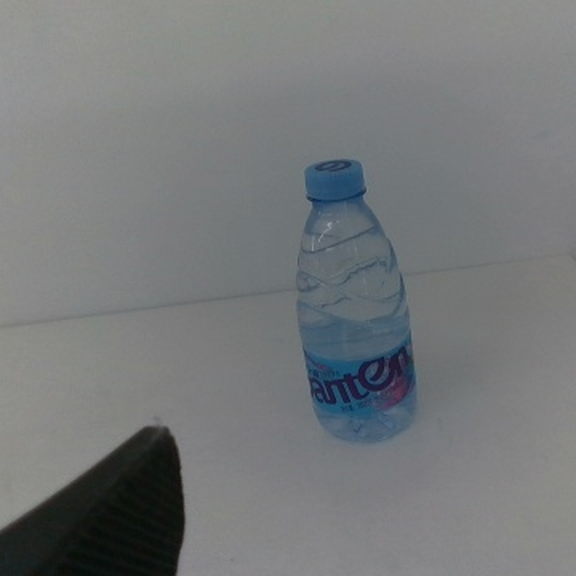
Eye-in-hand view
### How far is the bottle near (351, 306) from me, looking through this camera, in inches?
Approx. 15.6 inches

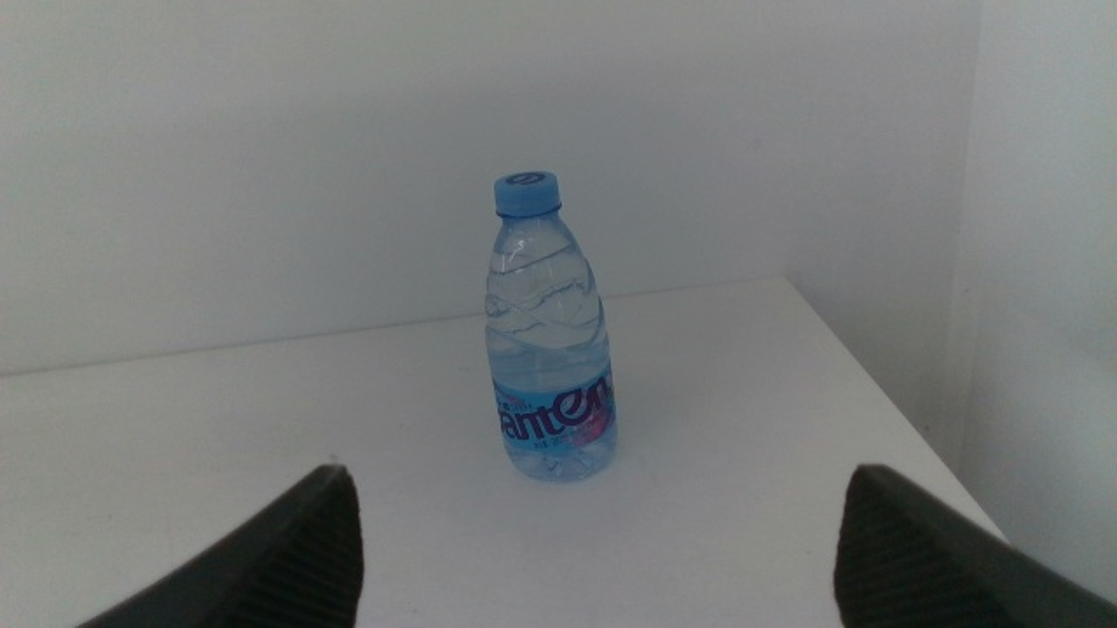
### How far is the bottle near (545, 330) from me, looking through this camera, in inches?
Approx. 15.5 inches

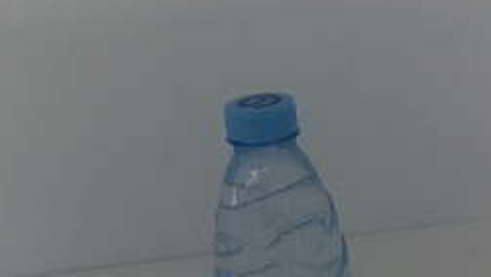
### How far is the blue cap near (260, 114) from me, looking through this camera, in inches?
Approx. 14.8 inches

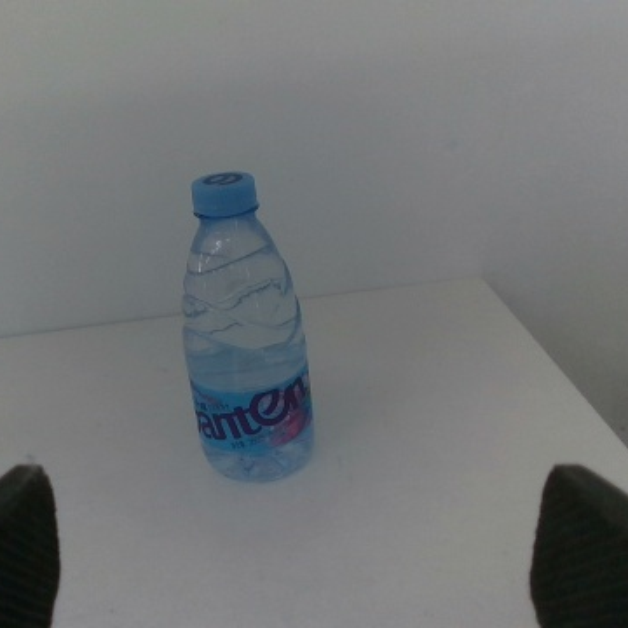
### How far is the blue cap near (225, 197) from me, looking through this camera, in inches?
Approx. 14.8 inches

